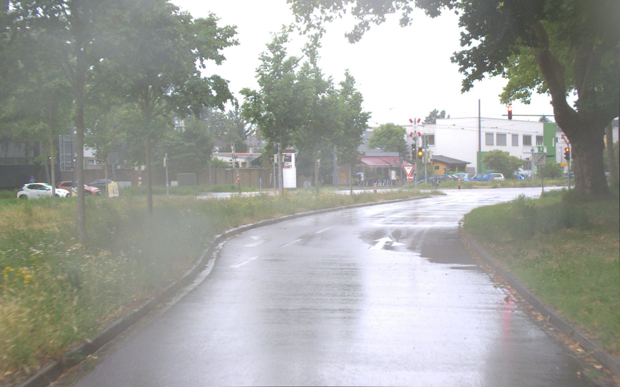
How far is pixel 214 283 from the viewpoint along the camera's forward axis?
1552 cm

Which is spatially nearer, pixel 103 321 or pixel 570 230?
pixel 103 321

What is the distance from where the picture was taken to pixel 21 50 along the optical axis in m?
16.4

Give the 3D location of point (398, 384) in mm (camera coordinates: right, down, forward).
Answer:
(671, 1435, 8184)

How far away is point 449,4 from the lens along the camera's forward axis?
2011 cm

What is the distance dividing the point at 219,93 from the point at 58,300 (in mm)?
13801

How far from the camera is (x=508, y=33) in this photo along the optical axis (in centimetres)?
2484

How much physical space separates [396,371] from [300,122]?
115 ft

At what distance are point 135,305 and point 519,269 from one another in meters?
7.69

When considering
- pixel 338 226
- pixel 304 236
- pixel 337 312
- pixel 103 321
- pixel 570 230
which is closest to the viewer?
pixel 103 321

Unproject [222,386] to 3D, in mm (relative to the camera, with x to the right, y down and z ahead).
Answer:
(-619, 1419, 8026)

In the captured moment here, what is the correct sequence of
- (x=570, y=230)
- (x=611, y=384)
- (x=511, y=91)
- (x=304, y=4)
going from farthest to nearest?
(x=511, y=91) > (x=304, y=4) > (x=570, y=230) > (x=611, y=384)

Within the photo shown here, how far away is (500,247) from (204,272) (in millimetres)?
7890

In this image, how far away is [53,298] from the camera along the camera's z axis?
932 centimetres

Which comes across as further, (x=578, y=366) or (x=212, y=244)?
(x=212, y=244)

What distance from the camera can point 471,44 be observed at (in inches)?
972

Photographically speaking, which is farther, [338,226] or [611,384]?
[338,226]

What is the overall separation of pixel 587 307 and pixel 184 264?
669 cm

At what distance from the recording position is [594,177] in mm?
31130

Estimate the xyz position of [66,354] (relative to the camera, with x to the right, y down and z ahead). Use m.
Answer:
(-1.82, 1.24, 8.35)

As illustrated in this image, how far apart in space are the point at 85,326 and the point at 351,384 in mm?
2112

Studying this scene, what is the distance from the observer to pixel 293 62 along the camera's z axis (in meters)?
43.0

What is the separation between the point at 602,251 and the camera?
17.1 m
